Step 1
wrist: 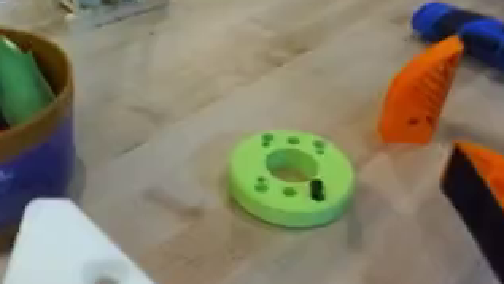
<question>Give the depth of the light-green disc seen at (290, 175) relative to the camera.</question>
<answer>about 0.433 meters</answer>
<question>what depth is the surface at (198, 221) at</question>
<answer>about 0.393 meters</answer>
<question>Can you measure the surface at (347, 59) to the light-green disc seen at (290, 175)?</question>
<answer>about 0.201 meters</answer>
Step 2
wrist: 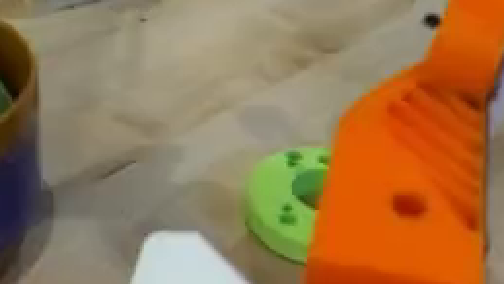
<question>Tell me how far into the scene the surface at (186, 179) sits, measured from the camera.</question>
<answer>about 0.436 meters</answer>
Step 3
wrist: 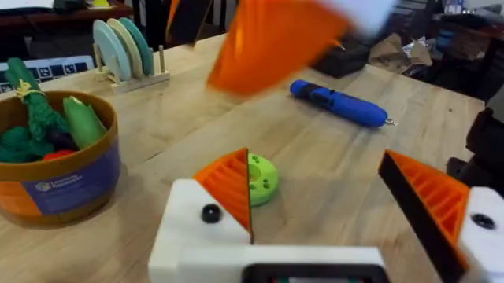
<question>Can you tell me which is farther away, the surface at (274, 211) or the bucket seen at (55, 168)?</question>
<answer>the surface at (274, 211)</answer>
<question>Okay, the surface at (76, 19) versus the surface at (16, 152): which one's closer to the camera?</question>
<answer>the surface at (16, 152)</answer>
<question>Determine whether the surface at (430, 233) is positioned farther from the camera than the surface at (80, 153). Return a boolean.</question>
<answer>false</answer>
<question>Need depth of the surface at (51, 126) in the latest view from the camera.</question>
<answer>about 0.309 meters</answer>
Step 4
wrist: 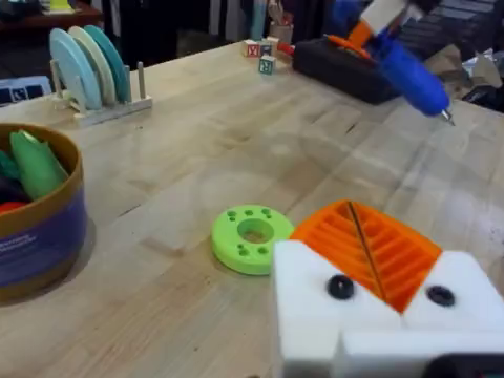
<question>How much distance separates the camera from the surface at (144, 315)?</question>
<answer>about 0.319 meters</answer>
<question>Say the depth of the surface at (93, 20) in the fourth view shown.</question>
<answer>about 1.447 meters</answer>
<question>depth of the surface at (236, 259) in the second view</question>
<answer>about 0.384 meters</answer>
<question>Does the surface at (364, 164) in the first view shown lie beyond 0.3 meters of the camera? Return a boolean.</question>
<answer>true</answer>
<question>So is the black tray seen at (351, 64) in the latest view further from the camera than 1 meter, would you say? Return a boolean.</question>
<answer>false</answer>
